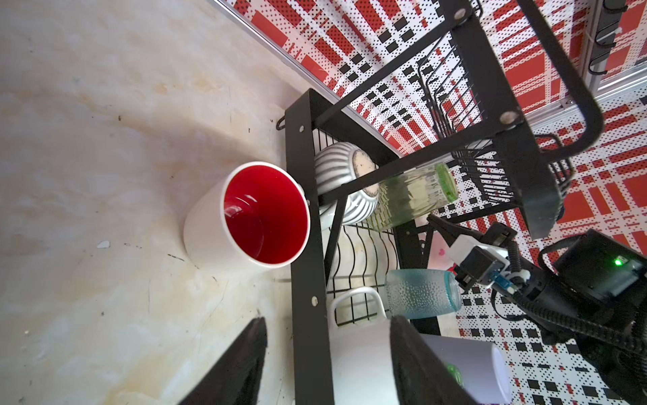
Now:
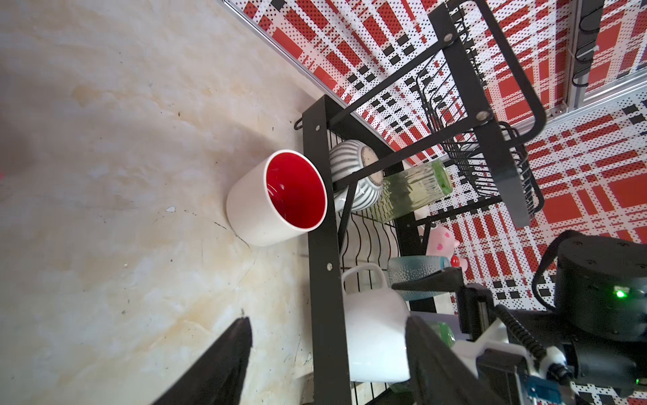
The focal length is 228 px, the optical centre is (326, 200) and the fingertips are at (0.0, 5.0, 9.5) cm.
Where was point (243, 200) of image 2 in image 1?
[205, 225]
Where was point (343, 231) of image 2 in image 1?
[332, 250]
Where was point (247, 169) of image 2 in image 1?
[214, 182]
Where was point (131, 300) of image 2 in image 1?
[35, 380]
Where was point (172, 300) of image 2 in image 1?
[102, 368]
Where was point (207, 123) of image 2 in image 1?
[160, 128]
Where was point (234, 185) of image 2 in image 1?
[195, 205]
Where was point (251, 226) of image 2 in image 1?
[216, 256]
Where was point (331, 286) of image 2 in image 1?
[317, 323]
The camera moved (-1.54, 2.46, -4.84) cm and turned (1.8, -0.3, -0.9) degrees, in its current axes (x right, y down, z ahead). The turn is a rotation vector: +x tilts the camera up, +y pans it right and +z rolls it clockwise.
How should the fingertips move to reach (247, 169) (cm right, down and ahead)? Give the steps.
Match in image 1: (214, 182)
Lens distortion: small
Corrected for the turn = (214, 182) rotated by (-1.8, 0.3, 0.9) degrees = (216, 187)
Parallax in x = 216 - 247 = -31 px
Pixels from centre = 216 - 326 = -110 px
Depth = (focal length × move right - pixels from centre × move ahead) / parallax = (228 × (-1.54) - (-110) × (-4.84)) / (-31) = (-351.12 - 532.4) / (-31) = -883.52 / (-31) = 28.5 cm
Right of the camera ≈ -10.0 cm
Down from the camera ≈ -3.6 cm
Offset = (right, down, depth) - fingertips = (-10.0, -3.6, 28.5) - (0.0, 5.0, 9.5) = (-10.0, -8.6, 19.0) cm
Between the fingers? no
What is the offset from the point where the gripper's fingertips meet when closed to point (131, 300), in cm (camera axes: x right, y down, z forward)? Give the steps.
Match in image 1: (35, 380)
Lens distortion: small
Corrected for the turn = (35, 380) rotated by (-1.8, 0.3, 0.9) degrees = (28, 386)
Parallax in x = 28 - 131 = -103 px
Pixels from centre = 28 - 326 = -298 px
Depth = (focal length × move right - pixels from centre × move ahead) / parallax = (228 × (-1.54) - (-298) × (-4.84)) / (-103) = (-351.12 - 1442.32) / (-103) = -1793.44 / (-103) = 17.4 cm
Right of the camera ≈ -15.0 cm
Down from the camera ≈ 7.2 cm
Offset = (right, down, depth) - fingertips = (-15.0, 7.2, 17.4) - (0.0, 5.0, 9.5) = (-15.0, 2.2, 7.9) cm
Between the fingers? no
